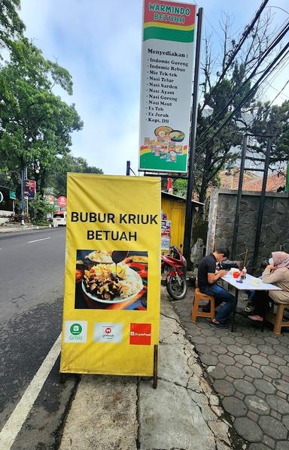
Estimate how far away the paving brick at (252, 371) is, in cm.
281.1
